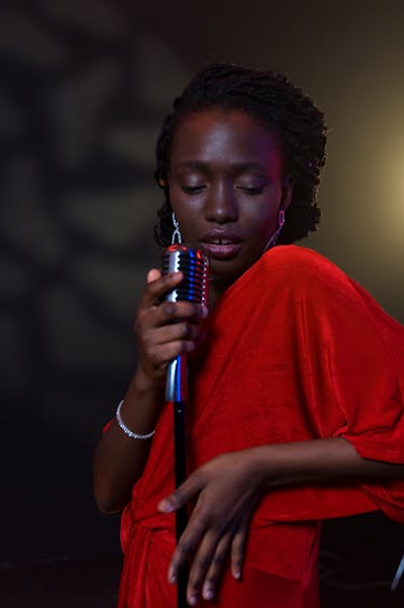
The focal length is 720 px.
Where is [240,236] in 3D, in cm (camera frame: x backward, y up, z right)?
(-81, 8, 4)

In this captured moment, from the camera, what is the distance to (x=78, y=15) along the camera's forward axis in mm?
3280

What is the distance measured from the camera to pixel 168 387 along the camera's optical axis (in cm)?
65

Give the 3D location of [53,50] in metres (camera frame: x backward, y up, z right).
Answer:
(-3.26, 1.14, -0.67)

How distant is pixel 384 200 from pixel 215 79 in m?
2.82

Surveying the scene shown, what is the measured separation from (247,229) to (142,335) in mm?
218

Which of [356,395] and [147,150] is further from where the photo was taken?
[147,150]

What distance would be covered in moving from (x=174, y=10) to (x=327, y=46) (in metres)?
0.77

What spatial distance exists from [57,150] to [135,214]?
450mm

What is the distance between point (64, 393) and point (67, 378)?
0.21 feet

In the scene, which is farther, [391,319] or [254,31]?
[254,31]

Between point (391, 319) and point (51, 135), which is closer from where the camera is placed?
point (391, 319)

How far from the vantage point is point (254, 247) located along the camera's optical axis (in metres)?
0.82

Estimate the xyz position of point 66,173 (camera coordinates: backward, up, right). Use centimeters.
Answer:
(-328, 59, -61)

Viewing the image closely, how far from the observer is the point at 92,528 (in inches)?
129

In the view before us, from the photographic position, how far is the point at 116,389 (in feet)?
10.8

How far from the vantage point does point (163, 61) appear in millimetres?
3350

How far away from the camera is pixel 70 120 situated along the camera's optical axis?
10.7 feet

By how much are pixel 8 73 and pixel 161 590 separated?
2.92m

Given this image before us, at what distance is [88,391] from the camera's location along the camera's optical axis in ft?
10.7

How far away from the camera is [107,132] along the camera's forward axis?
3307 millimetres

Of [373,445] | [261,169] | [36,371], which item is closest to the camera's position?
[373,445]

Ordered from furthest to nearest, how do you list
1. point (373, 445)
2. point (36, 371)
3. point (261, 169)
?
point (36, 371)
point (261, 169)
point (373, 445)
